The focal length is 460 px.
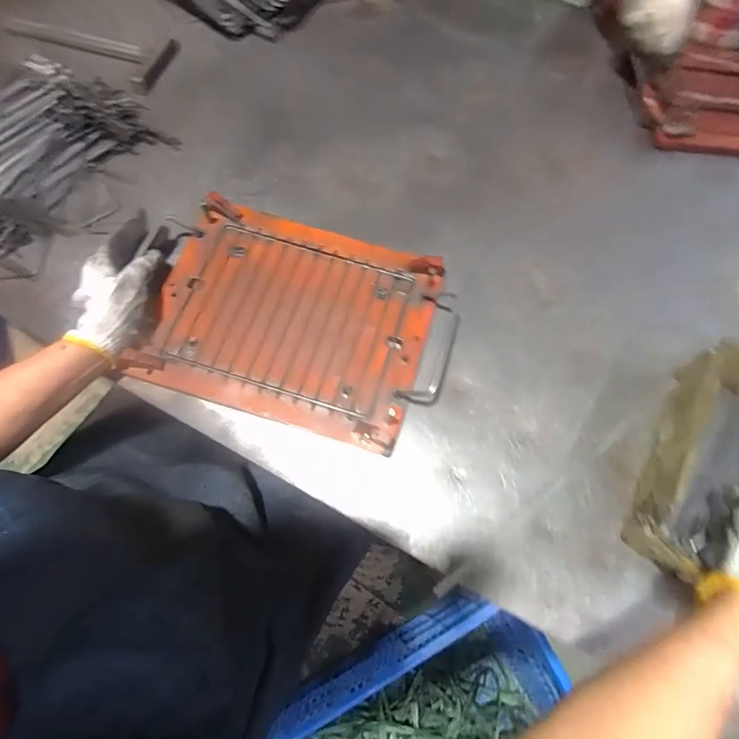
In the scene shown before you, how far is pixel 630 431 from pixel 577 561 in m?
0.149

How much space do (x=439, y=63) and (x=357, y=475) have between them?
2.135 feet

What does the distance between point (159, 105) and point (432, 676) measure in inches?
46.51

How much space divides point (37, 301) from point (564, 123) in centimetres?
74.7

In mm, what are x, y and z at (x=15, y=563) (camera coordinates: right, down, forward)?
(-193, 106, 250)

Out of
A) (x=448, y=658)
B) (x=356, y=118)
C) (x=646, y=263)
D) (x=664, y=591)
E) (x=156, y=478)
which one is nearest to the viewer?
(x=664, y=591)

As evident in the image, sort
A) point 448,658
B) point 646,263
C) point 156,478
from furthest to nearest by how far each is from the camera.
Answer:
point 448,658, point 646,263, point 156,478

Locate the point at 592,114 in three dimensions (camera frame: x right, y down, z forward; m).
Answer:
(0.336, -0.384, 0.687)

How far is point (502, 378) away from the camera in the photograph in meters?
0.519

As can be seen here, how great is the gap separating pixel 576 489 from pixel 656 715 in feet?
0.755

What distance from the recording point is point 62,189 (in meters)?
0.570

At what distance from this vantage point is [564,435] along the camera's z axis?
0.495 metres

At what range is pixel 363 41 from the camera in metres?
0.739

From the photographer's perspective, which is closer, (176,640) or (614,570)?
(176,640)

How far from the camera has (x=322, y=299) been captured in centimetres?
54.2

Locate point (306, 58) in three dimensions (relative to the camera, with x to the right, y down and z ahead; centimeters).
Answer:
(-9.7, -47.9, 70.3)

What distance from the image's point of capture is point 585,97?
2.316ft

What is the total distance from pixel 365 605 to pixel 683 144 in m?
1.058

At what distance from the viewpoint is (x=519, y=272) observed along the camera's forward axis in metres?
0.583

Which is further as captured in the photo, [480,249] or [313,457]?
[480,249]

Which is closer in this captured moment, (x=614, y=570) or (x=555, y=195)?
(x=614, y=570)

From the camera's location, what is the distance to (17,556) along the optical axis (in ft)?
0.833

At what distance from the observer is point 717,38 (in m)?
0.777
